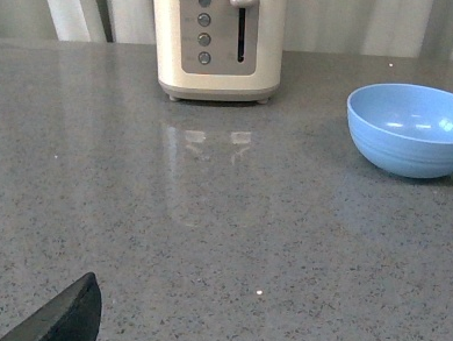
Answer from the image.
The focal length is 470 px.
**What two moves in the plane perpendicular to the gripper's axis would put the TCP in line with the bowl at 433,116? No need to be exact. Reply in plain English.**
Move the gripper 19 cm right and 10 cm down.

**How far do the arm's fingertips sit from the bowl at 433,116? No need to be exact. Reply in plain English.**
Approximately 43 cm.

